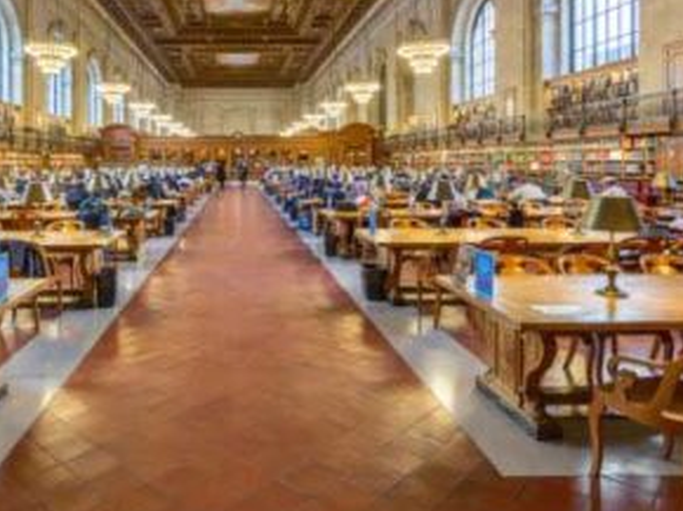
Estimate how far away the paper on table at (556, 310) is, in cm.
361.8
